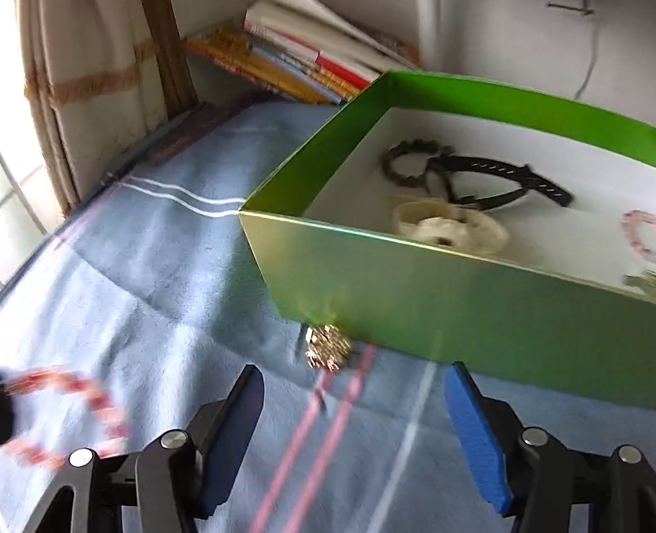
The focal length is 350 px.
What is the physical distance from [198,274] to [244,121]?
0.247 metres

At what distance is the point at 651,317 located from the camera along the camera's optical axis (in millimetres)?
77

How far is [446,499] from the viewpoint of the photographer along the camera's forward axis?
11.1cm

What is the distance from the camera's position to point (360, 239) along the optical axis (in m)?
0.116

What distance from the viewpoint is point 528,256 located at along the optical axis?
18.8 centimetres

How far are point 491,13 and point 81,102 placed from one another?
50.9 centimetres

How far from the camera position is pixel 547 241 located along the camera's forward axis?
0.194 m

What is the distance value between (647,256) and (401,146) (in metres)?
0.218

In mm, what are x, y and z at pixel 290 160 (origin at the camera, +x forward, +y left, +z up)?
(160, 18, 50)

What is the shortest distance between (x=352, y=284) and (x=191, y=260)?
0.471 feet

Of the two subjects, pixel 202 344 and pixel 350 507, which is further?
pixel 202 344

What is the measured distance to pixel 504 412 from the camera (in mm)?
80

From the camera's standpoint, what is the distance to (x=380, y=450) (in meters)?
0.131

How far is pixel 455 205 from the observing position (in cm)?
19.7

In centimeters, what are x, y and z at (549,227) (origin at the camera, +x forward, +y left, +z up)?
(20.2, -15.0, 2.8)

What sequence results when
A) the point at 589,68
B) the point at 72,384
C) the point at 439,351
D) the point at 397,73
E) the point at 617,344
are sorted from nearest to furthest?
the point at 617,344
the point at 439,351
the point at 72,384
the point at 397,73
the point at 589,68

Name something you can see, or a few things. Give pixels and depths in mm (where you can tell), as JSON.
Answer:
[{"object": "green box", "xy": [474, 320], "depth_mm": 120}, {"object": "curtain", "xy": [78, 26]}, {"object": "gold ornament", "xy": [327, 348], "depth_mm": 160}, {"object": "pink bracelet", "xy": [650, 232]}, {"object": "black band", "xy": [497, 179]}, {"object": "dark bead bracelet", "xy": [406, 162]}]

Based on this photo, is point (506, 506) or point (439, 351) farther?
point (439, 351)
